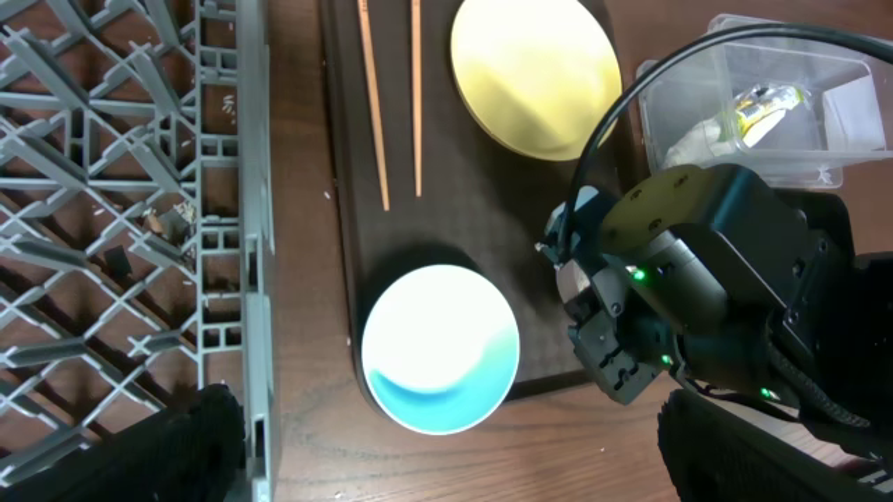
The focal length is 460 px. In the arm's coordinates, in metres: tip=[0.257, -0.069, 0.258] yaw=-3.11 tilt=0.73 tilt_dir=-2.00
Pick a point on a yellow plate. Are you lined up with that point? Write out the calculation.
Yellow plate: pixel (535, 60)
Spot straight below the gripper: (317, 355)
Gap right in the image ≈ 0.188 m
Gap up in the image ≈ 0.281 m
Image right, in the arm's axes = (cos(yaw), sin(yaw)) = (cos(-3.11), sin(-3.11)) = (-1.000, -0.032)
Image up, in the arm's axes = (-sin(yaw), cos(yaw)) = (0.032, -1.000)
Move = gap right · image right + gap up · image up = 0.188 · (-1.000, -0.032) + 0.281 · (0.032, -1.000) = (-0.179, -0.287) m
Goal = tip + move = (0.257, -0.069) + (-0.179, -0.287) = (0.078, -0.356) m
Length of the move = √((-0.179)² + (-0.287)²) = 0.338 m
Lined up (within 0.02 m)? 0.338 ≥ 0.02, so no
